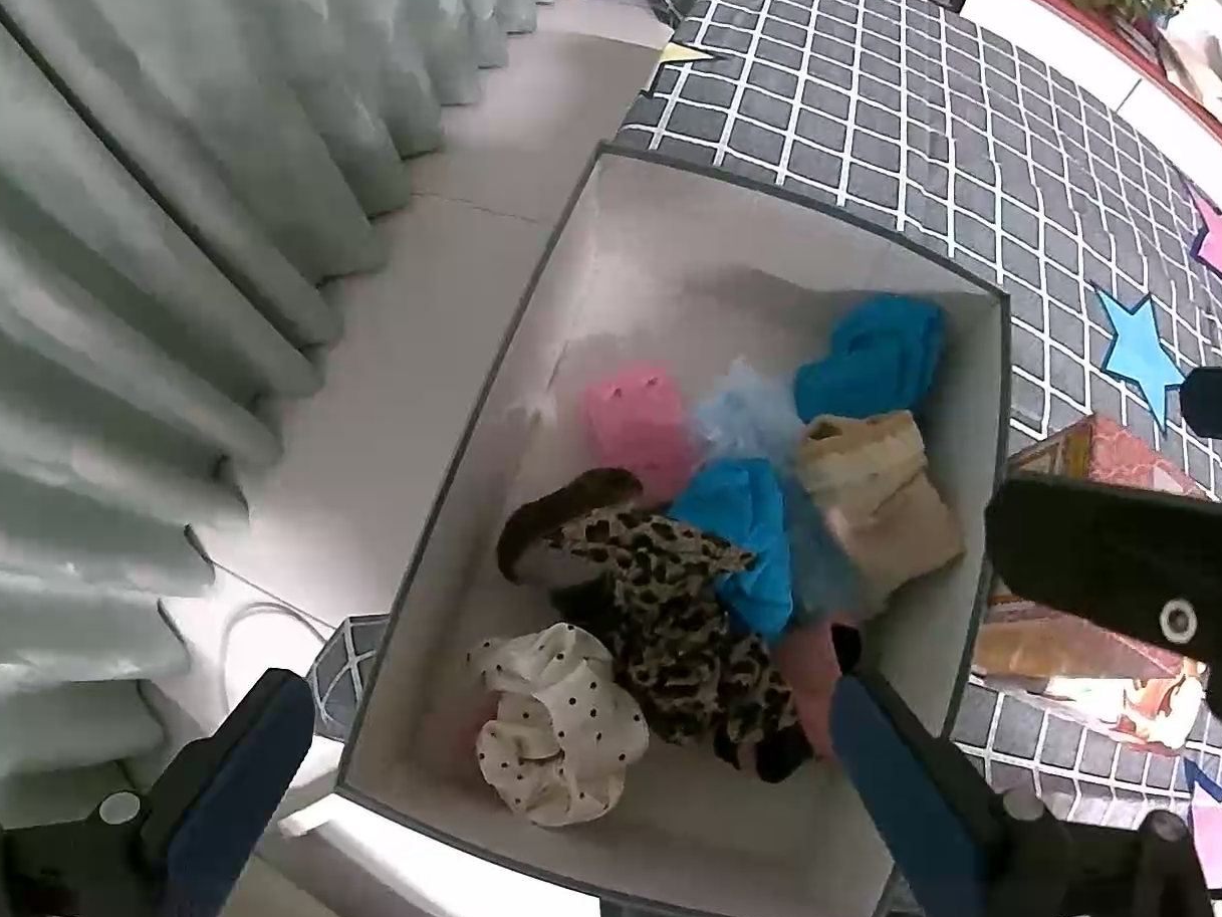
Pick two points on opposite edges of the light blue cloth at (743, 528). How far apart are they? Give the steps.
True size ≈ 6.6 cm
Edges: (706, 466), (792, 610)
Size in the image = √((792 - 706)² + (610 - 466)²) = 168 px
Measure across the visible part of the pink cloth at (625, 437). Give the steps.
True size ≈ 4.4 cm
Edges: (592, 446), (686, 423)
Size in the image = √((686 - 592)² + (446 - 423)²) = 97 px
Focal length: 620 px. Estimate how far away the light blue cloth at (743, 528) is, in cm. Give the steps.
Depth = focal length × true size / size in the image = 620 × 6.6 / 168 = 24.4 cm
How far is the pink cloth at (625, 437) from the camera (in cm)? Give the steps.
Depth = focal length × true size / size in the image = 620 × 4.4 / 97 = 28.1 cm
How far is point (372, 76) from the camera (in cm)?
73.9
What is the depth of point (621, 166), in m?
0.25
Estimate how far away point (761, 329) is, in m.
0.32
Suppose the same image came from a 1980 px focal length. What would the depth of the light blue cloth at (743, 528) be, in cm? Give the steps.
Depth = focal length × true size / size in the image = 1980 × 6.6 / 168 = 77.8 cm
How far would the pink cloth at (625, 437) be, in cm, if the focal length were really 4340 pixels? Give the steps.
Depth = focal length × true size / size in the image = 4340 × 4.4 / 97 = 196.9 cm
